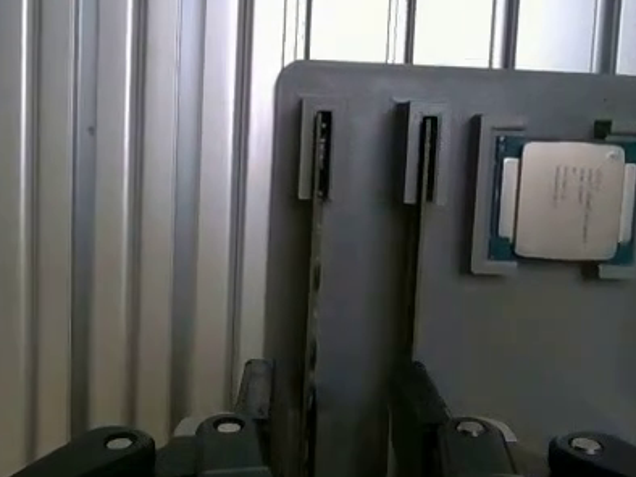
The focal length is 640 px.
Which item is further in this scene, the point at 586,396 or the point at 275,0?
the point at 586,396

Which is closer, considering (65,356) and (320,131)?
(320,131)

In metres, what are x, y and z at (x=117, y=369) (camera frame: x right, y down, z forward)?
(-0.079, 0.051, 0.248)

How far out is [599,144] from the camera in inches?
8.99

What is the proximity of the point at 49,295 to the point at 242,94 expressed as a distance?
0.353ft

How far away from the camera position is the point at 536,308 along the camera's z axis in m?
0.249

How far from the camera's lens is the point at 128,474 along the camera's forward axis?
0.312ft

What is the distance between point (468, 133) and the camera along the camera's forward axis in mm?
238

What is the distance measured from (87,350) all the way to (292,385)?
8.1 cm

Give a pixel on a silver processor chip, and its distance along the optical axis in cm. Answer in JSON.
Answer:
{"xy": [569, 202], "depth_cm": 23.1}

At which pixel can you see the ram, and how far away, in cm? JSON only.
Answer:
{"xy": [313, 287], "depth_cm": 23.1}

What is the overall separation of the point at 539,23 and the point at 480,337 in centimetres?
12.2

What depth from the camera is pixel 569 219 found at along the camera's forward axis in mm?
232

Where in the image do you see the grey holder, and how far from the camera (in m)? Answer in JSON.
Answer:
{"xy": [575, 351], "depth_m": 0.252}

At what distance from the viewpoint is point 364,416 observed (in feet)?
0.823

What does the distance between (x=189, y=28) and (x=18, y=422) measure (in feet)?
0.550

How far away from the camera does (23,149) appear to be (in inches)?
9.22

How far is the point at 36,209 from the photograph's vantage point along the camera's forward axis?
0.238 meters

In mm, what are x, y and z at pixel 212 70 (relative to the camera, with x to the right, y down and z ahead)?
(-40, -64, 235)
